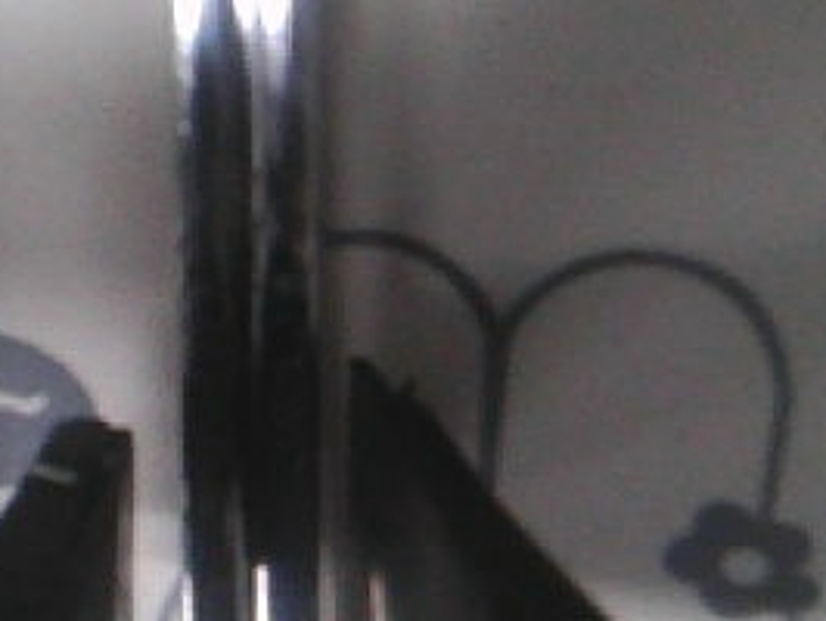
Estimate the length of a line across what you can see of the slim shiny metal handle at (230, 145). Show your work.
True size ≈ 1.1 cm
Edges: (181, 146), (314, 145)
Apparent size = sqrt((314 - 181)^2 + (146 - 145)^2) = 133 px
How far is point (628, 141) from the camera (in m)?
0.116
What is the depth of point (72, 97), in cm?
12.5
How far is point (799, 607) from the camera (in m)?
0.126
